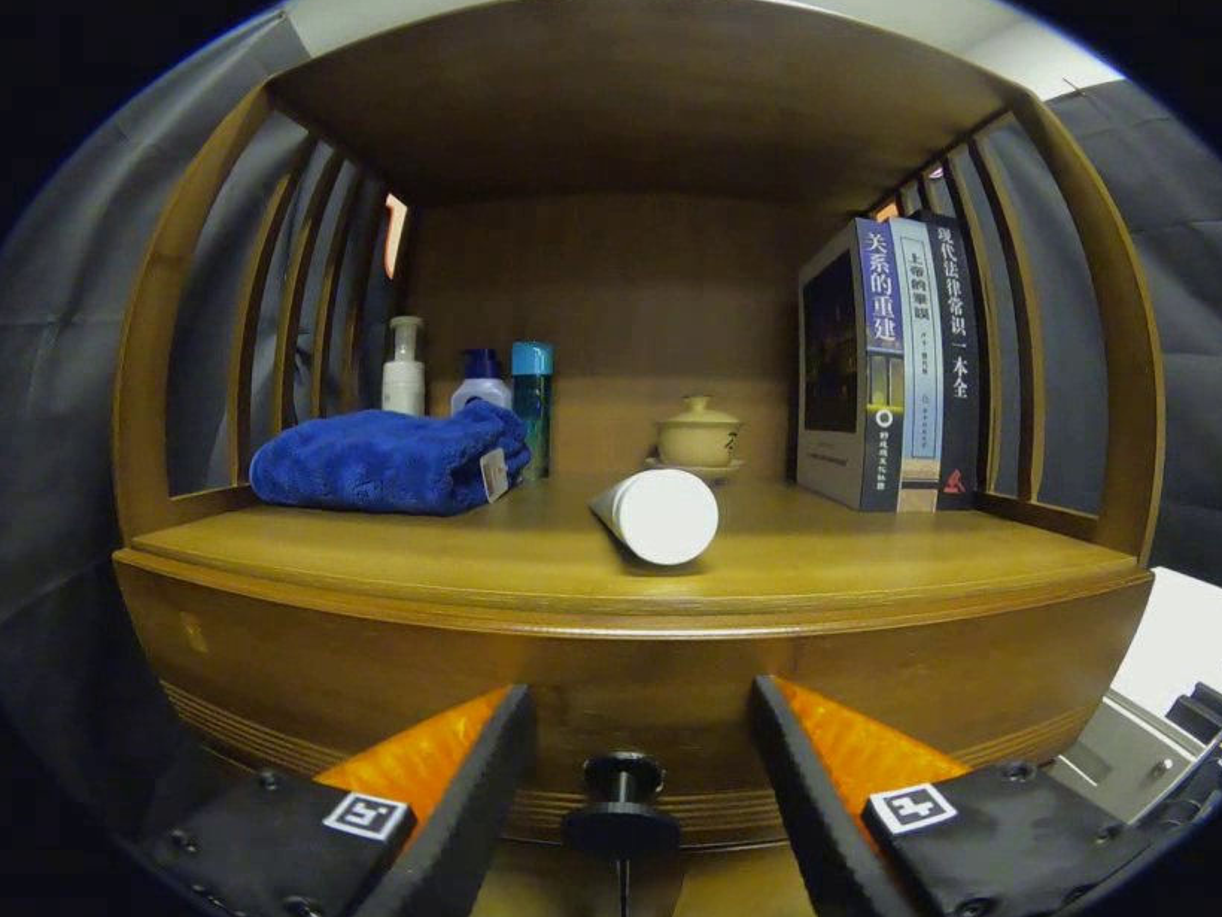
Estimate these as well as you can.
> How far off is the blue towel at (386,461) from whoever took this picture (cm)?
29 cm
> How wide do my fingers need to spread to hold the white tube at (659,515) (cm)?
5 cm
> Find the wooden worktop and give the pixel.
(871,562)
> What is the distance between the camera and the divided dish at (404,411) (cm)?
Not in the image
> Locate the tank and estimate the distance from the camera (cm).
Not in this picture
